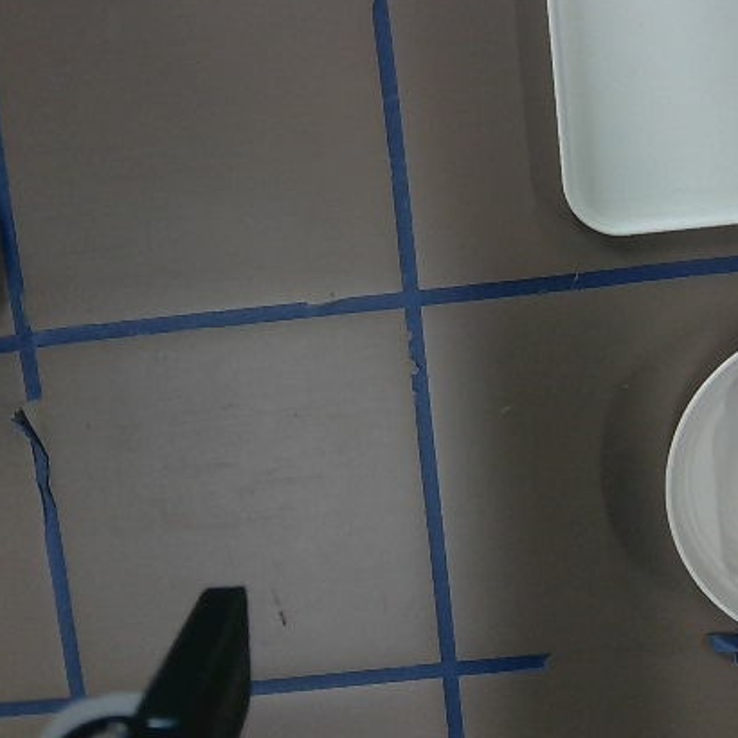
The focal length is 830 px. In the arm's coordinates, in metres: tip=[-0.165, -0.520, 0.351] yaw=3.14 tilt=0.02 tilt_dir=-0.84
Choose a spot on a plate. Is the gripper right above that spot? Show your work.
Plate: at (704, 463)
Going straight down, the gripper lands at: (461, 350)
Gap right in the image: about 0.150 m
Gap up in the image: about -0.071 m
Image right, in the arm's axes = (cos(yaw), sin(yaw)) = (cos(3.14), sin(3.14)) = (-1.000, 0.002)
Image up, in the arm's axes = (-sin(yaw), cos(yaw)) = (-0.002, -1.000)
Move = gap right * image right + gap up * image up = 0.150 * (-1.000, 0.002) + (-0.071) * (-0.002, -1.000) = (-0.150, 0.071) m
Goal = tip + move = (-0.165, -0.520) + (-0.150, 0.071) = (-0.315, -0.449) m
Length of the move = sqrt((-0.150)^2 + 0.071^2) = 0.166 m
Lined up (within 0.02 m)? 0.166 >= 0.02, so no
